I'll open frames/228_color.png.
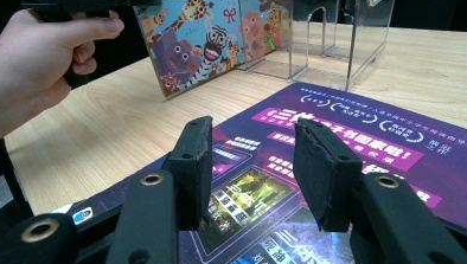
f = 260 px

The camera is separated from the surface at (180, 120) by 33 centimetres.
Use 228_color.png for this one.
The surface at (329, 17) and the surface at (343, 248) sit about 35 centimetres from each other.
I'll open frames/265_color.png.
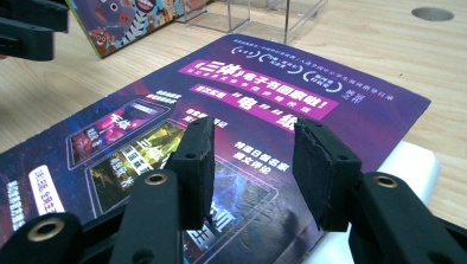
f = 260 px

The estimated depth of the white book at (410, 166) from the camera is 14 centimetres.
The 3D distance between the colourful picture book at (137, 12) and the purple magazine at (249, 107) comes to 27 centimetres.
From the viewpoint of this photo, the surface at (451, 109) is 22 centimetres away.
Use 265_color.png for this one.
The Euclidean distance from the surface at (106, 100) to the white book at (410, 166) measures 21 centimetres.
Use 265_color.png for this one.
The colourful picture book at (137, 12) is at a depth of 34 centimetres.
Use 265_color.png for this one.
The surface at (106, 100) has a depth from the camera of 20 centimetres.
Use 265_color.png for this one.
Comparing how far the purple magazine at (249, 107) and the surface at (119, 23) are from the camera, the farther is the surface at (119, 23).
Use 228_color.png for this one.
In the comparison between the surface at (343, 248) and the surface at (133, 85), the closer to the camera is the surface at (343, 248).
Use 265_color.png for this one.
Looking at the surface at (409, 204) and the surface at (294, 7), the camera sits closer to the surface at (409, 204).
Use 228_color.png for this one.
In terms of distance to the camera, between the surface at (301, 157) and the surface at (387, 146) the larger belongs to the surface at (387, 146).
